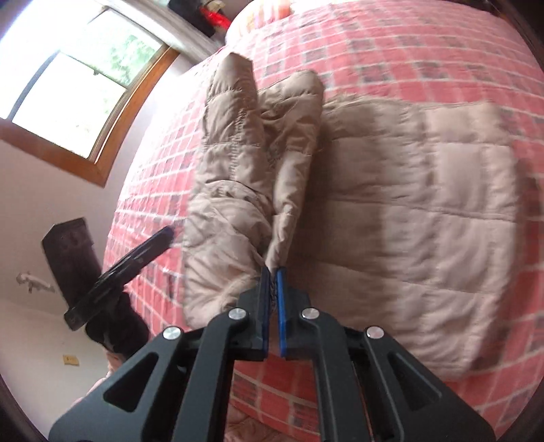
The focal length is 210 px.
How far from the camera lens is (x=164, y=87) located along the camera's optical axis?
4.256 feet

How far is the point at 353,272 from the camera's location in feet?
0.519

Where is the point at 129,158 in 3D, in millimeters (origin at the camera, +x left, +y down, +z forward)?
(1096, -518, 1245)

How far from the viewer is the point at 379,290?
14.3 cm

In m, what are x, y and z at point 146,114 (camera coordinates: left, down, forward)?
(1.013, -0.890, 1.259)

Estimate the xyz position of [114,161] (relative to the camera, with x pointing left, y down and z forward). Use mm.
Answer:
(1193, -492, 1173)

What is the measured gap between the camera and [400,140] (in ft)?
0.500

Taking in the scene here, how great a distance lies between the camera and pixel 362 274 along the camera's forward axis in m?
0.154

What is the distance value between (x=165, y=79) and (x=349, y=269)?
6.483ft

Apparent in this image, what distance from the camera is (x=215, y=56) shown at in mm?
512

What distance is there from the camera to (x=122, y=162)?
1210mm

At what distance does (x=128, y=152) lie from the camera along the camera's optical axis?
1.231 meters

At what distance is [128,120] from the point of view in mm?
1170
